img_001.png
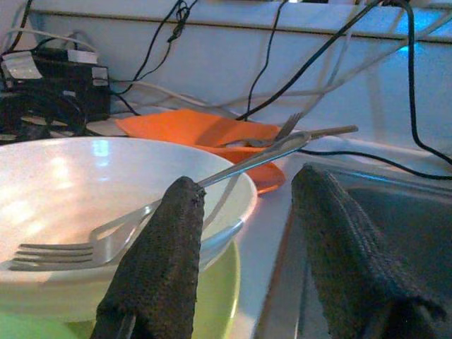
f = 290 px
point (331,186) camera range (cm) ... 8
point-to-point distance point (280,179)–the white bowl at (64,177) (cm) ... 23
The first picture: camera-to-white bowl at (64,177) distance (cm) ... 19
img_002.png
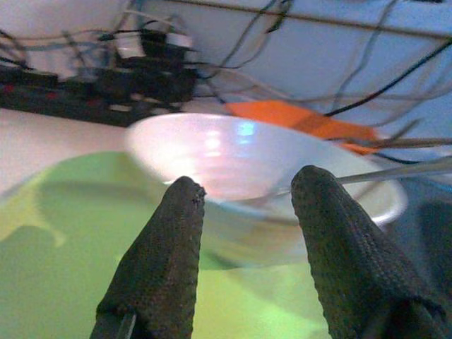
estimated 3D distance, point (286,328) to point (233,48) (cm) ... 55
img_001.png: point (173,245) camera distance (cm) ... 7
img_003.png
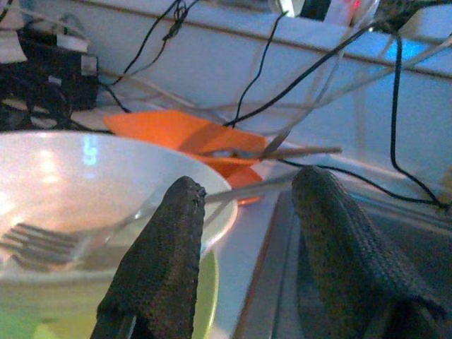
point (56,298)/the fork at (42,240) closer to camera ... point (56,298)
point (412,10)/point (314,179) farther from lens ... point (412,10)
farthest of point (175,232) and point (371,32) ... point (371,32)
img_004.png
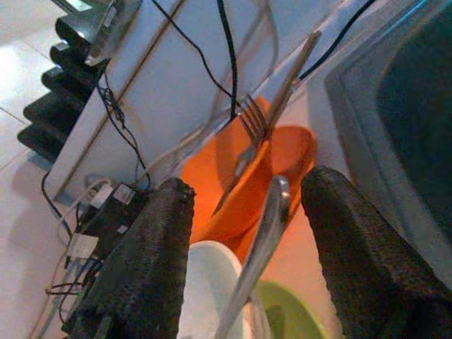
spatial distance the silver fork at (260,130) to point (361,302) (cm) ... 18
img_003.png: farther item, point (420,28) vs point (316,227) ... point (420,28)
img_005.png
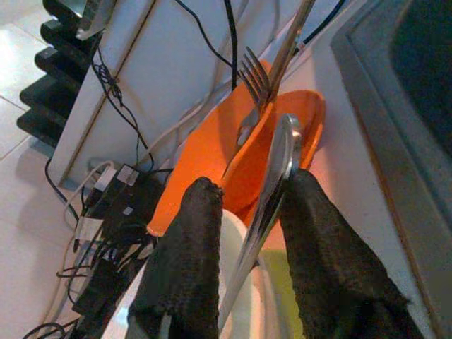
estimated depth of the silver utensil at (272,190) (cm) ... 9
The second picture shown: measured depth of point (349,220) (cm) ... 7
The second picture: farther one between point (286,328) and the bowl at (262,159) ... bowl at (262,159)
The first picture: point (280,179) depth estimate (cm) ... 34
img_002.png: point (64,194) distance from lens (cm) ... 21
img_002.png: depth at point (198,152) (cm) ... 21
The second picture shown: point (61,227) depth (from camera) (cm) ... 18
